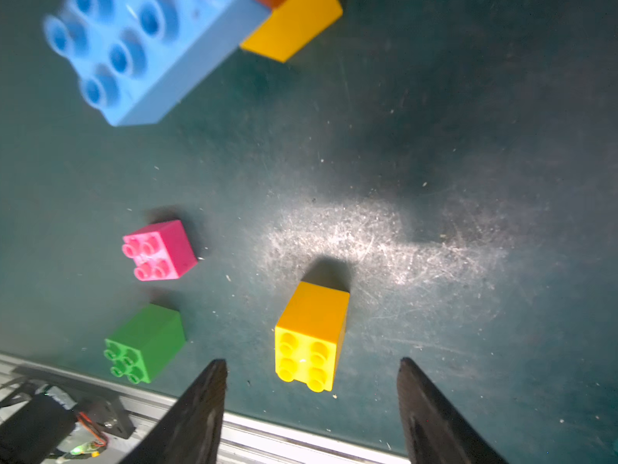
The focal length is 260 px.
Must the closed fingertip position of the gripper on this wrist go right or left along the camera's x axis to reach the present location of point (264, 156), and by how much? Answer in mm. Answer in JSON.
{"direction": "left", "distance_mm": 22}

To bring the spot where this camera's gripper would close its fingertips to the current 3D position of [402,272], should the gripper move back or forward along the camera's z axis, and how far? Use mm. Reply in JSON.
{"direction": "forward", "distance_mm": 47}

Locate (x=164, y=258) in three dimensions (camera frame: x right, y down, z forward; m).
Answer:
(-0.092, 0.016, 0.164)

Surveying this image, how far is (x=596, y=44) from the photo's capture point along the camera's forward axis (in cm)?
9.1

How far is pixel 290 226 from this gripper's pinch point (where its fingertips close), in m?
0.078

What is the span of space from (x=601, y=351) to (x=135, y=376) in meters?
0.273

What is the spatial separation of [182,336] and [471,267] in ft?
0.710

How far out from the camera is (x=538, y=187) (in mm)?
111

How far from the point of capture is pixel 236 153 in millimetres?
145

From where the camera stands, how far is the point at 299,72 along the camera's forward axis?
12.1 centimetres

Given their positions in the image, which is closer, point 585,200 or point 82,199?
point 585,200

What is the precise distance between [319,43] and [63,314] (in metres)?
0.349

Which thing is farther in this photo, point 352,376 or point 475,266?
point 352,376

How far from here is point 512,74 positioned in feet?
0.328

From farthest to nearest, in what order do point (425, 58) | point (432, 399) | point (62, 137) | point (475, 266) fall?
point (62, 137) > point (475, 266) > point (425, 58) > point (432, 399)

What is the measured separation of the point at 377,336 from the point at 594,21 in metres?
0.156

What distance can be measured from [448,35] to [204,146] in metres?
0.127

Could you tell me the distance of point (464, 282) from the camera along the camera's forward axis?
135 mm

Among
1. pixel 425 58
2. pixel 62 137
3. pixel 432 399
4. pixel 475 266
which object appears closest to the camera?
pixel 432 399

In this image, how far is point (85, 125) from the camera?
0.557 feet

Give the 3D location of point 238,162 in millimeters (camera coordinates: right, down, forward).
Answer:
(-40, -37, 147)

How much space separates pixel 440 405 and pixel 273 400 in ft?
0.600

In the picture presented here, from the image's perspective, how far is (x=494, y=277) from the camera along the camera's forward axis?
0.130 metres

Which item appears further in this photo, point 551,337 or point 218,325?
point 218,325

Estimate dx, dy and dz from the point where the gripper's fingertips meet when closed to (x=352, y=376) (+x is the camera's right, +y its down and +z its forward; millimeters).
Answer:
(32, 44, 87)

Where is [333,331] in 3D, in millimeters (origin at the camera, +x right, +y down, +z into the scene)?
(12, 46, 130)

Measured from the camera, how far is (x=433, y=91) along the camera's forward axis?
10.9cm
